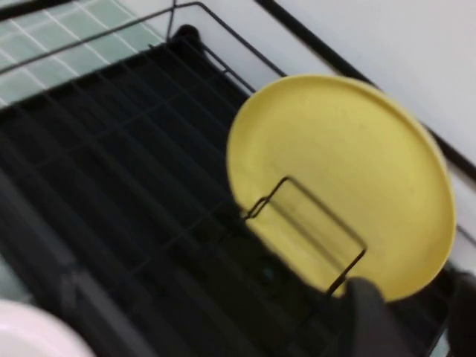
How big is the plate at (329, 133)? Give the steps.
Actual size ≈ 20.7 cm
Opposite edges: (251, 97), (436, 273)
Apparent size = √((436 - 251)² + (273 - 97)²) = 255 px
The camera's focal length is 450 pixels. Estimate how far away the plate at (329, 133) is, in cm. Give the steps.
Depth = focal length · actual size / apparent size = 450 · 20.7 / 255 = 36.5 cm
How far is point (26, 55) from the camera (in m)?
0.48
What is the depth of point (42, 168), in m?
0.41
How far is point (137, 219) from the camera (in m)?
0.41
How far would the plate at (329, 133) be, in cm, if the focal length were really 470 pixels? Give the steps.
Depth = focal length · actual size / apparent size = 470 · 20.7 / 255 = 38.2 cm
